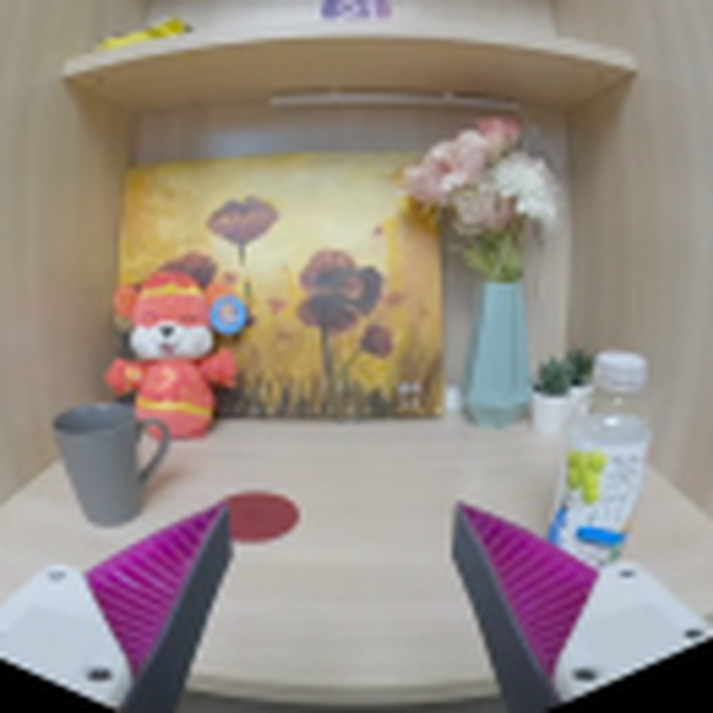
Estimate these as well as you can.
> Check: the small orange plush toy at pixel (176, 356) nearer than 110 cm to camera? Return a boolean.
true
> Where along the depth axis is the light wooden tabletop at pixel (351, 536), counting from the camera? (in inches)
~16 in
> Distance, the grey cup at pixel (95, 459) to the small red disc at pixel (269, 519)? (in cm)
~17 cm
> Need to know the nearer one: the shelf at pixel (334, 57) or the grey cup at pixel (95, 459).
the grey cup
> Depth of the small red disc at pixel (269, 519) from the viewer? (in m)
~0.43 m
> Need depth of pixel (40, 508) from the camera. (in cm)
~40 cm
